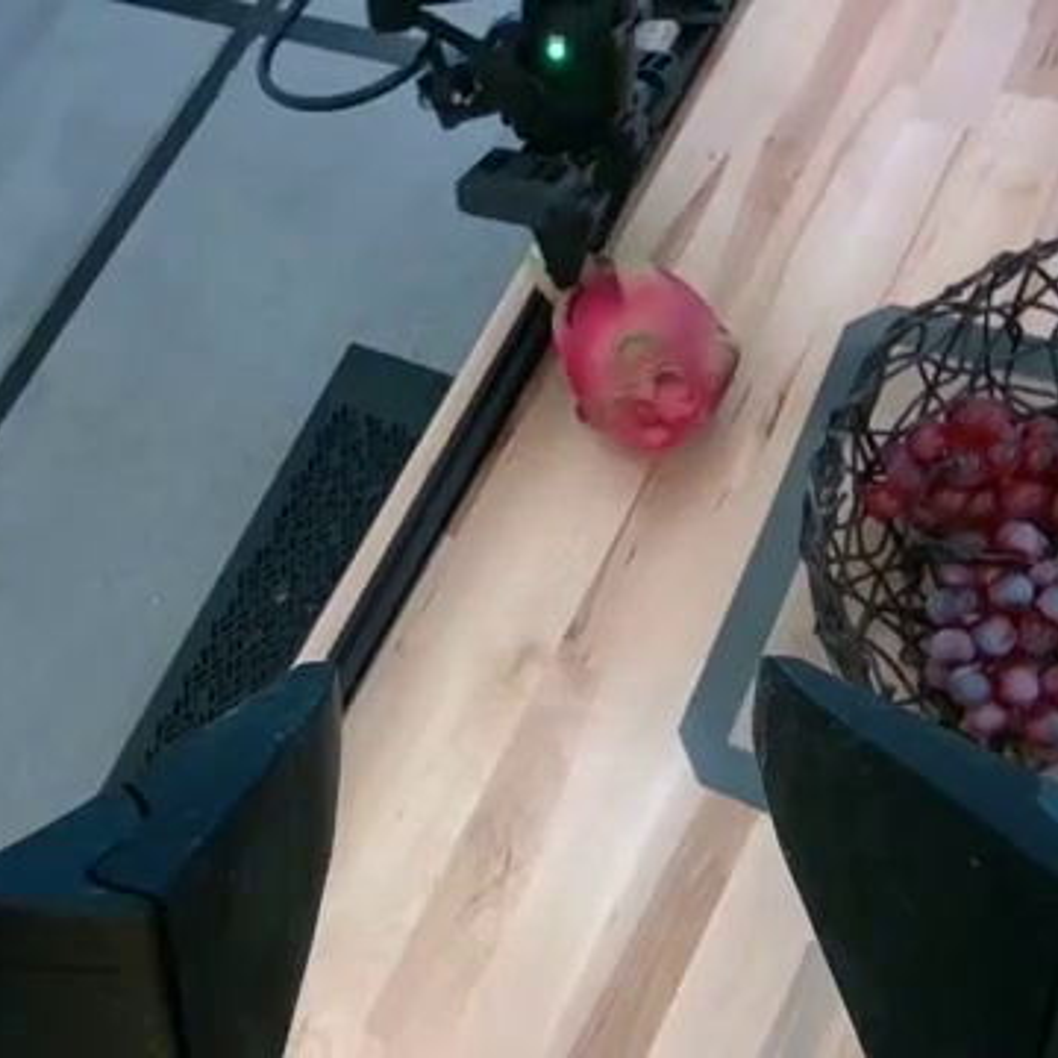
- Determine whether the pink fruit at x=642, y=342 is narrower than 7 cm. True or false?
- false
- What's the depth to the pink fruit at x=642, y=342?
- 50.2 cm
